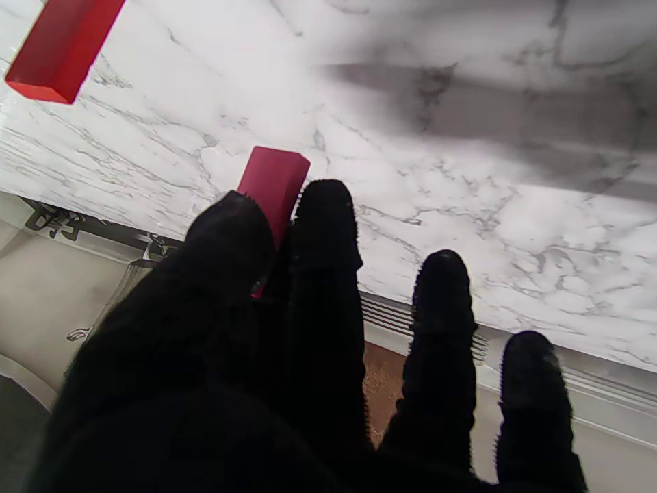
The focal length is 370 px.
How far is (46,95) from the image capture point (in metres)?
0.103

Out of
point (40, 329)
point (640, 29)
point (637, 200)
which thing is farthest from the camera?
point (40, 329)

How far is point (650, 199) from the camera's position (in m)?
0.129

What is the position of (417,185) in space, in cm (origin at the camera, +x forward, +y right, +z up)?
(17.6, 4.1, 2.8)

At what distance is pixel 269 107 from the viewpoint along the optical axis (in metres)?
0.154

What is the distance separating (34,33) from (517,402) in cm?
18.2

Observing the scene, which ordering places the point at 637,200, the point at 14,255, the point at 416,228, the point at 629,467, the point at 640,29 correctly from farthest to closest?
the point at 14,255 > the point at 629,467 > the point at 416,228 > the point at 637,200 > the point at 640,29

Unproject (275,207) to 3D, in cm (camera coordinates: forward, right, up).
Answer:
(11.2, -1.6, 1.1)

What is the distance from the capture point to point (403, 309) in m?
0.504

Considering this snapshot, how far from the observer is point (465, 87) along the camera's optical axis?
0.359ft

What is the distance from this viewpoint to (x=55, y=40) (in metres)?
0.100

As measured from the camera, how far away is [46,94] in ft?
0.335

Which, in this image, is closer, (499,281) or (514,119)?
(514,119)

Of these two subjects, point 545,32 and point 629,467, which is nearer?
point 545,32

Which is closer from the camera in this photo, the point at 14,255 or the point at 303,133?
the point at 303,133

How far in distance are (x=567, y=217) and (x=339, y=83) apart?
0.363 ft

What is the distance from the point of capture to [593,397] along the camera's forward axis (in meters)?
0.423

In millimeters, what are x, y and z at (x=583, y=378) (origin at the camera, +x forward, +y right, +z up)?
(430, 298, -155)

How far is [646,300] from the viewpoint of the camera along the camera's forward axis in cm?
21.5

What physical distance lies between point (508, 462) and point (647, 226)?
4.13 inches

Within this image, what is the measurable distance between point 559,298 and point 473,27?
0.231m

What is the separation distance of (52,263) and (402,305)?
2.374ft

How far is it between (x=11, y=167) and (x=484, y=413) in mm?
672
